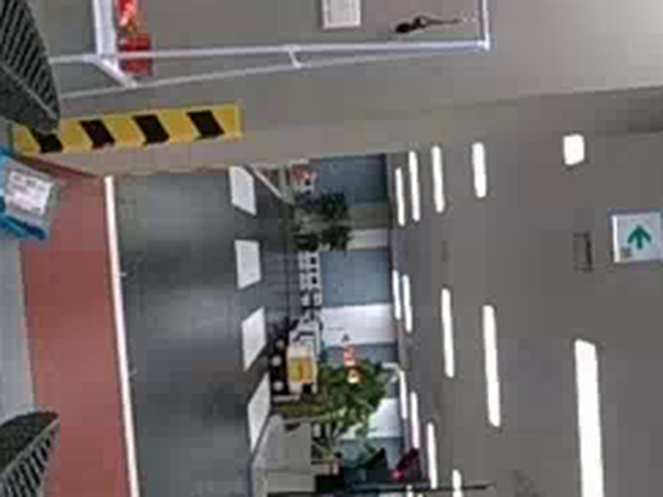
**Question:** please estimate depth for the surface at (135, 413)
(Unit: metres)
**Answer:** About 3.025 metres from the camera.

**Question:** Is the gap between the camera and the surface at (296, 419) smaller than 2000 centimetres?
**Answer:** Yes.

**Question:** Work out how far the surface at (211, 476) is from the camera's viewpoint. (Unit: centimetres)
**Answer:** Roughly 456.8 centimetres.

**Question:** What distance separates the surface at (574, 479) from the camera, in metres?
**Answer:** 4.320 metres from the camera.

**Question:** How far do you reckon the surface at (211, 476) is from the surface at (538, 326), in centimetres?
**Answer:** approx 288.9 centimetres

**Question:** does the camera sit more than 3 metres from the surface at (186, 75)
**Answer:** No.

